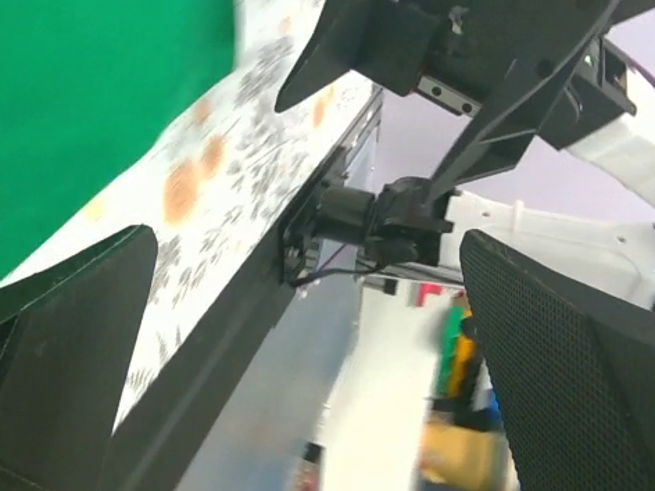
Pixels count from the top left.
Operator: Estimate the left/right move needed to align the gripper with the green cloth near (56, 3).
Robot: Left by 8.9 centimetres
Operator: Would moving the gripper 5 centimetres in its pointing direction leave it still before the green cloth near (56, 3)? Write 1 for yes and 0 for no.
Robot: 1
